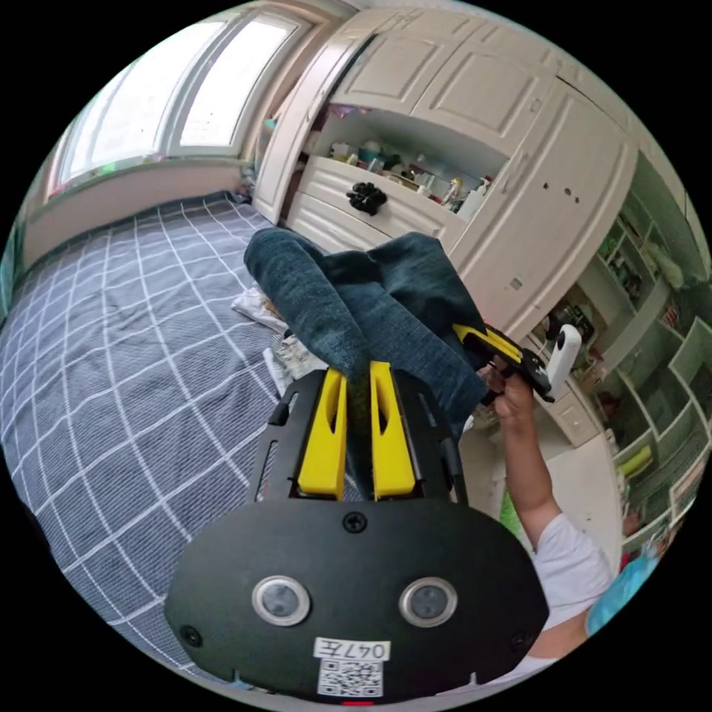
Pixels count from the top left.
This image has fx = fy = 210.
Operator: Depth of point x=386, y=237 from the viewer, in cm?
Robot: 80.8
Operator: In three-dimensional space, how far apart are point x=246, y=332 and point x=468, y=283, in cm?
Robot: 79.4
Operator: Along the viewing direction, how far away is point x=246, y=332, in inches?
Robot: 21.6
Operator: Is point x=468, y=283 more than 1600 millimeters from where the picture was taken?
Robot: No.
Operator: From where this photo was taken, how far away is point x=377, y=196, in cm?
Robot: 71.6
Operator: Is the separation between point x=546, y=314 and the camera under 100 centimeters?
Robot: Yes.
